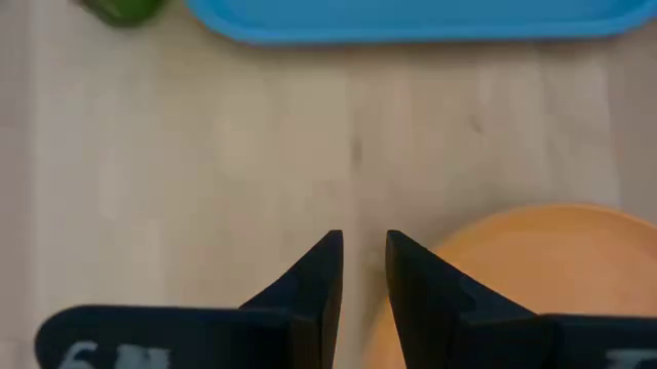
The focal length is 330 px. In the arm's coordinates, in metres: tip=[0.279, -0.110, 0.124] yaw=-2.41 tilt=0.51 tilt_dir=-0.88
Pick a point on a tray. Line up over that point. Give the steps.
Tray: pixel (263, 22)
Going straight down, the gripper lands at: (342, 243)
Offset right in the image ≈ -0.057 m
Offset up in the image ≈ 0.163 m
Image right, in the arm's axes = (cos(yaw), sin(yaw)) = (cos(-2.41), sin(-2.41)) = (-0.744, -0.668)
Image up, in the arm's axes = (-sin(yaw), cos(yaw)) = (0.668, -0.744)
Move = offset right × image right + offset up × image up = -0.057 × (-0.744, -0.668) + 0.163 × (0.668, -0.744) = (0.151, -0.083) m
New position = tip + move = (0.279, -0.110) + (0.151, -0.083) = (0.430, -0.193) m
Length of the move = √(0.151² + (-0.083)²) = 0.172 m
Lined up to begin with (within 0.02 m)? 0.172 ≥ 0.02, so no
